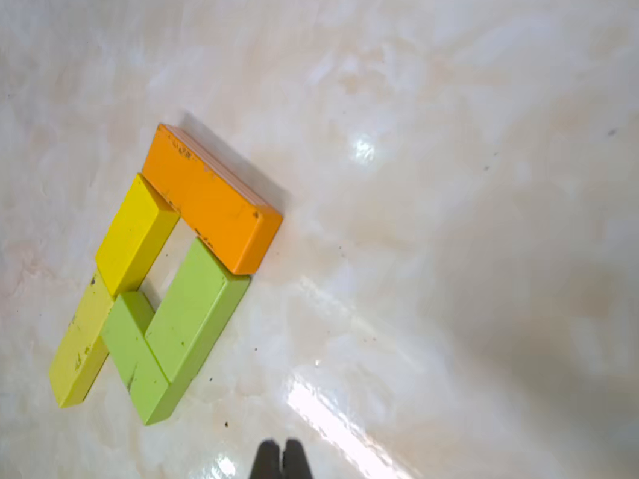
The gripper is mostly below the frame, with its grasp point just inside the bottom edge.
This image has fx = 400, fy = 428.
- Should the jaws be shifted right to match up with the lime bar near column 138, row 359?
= No
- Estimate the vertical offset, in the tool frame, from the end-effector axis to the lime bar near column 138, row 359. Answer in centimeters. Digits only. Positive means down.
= 5.4
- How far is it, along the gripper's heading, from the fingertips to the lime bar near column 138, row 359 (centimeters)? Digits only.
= 9.6
